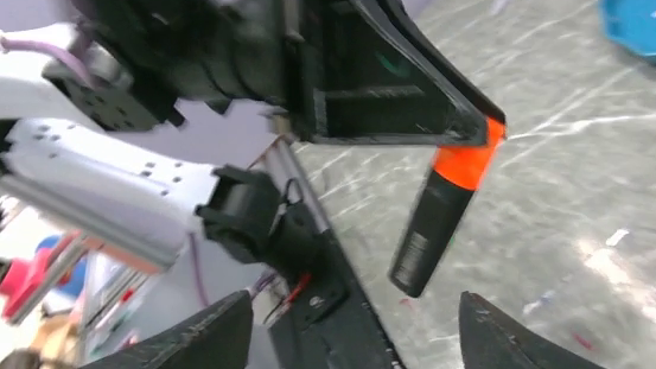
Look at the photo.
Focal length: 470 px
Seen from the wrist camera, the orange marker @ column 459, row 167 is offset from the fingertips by 4.8 centimetres to the right.
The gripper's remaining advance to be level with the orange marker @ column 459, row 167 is 9.0 centimetres.
